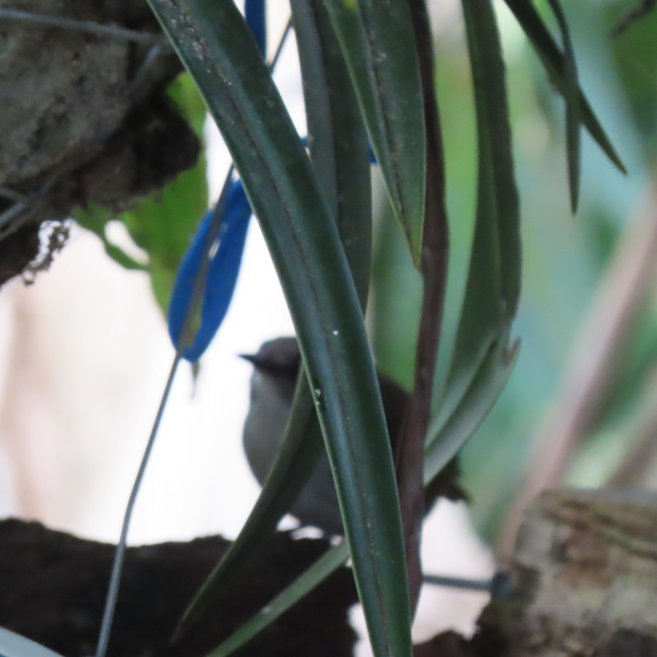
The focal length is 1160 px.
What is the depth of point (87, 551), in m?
0.371
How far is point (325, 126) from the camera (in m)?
0.316
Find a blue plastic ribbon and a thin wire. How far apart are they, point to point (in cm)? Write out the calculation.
Blue plastic ribbon: at (215, 273), depth ≈ 36.5 cm
Thin wire: at (459, 582), depth ≈ 38.1 cm
Gap across the image ≈ 12.7 cm
Depth gap = 38.1 − 36.5 = 1.6 cm
Total distance = √(gap across the image² + depth gap²) = √(12.7² + 1.6²) = 12.8 cm
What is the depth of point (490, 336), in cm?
34.9
